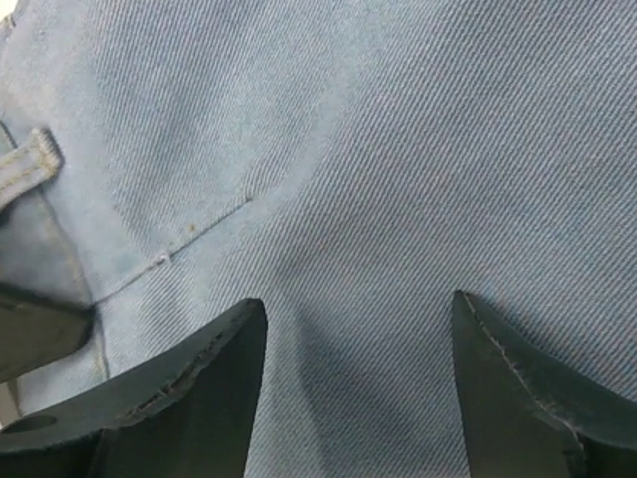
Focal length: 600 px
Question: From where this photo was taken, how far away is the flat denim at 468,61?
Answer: The camera is separated from the flat denim at 468,61 by 12.5 cm.

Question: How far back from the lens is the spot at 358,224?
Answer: The spot at 358,224 lies at roughly 14.2 cm from the camera.

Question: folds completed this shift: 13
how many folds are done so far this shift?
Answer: 13 folds

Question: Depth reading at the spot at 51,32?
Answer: Seen from the camera, the spot at 51,32 lies at a depth of 18.7 cm.

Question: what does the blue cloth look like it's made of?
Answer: It looks like denim, with a visible diagonal weave.

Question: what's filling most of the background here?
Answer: light blue fabric

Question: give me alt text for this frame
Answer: Two dark gripper fingers in front of a light blue garment with a stitched seam and a loop at the left.

